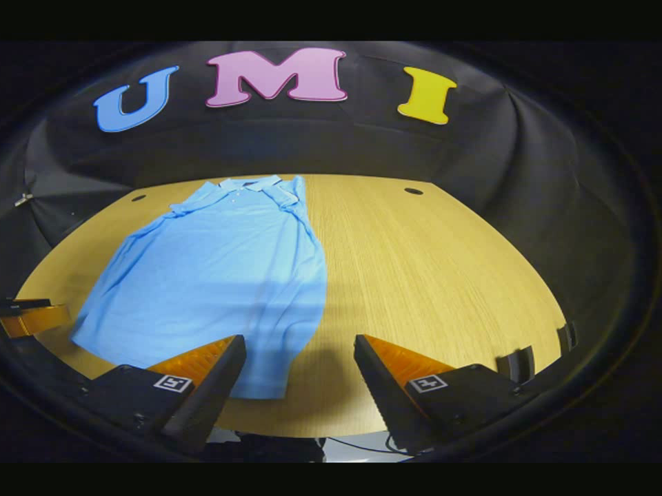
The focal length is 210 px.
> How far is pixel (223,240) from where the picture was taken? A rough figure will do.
30 cm or so.
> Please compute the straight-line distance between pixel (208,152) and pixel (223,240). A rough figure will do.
I get 45 cm.
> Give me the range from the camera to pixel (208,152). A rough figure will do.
Pixel (208,152) sits about 51 cm away.
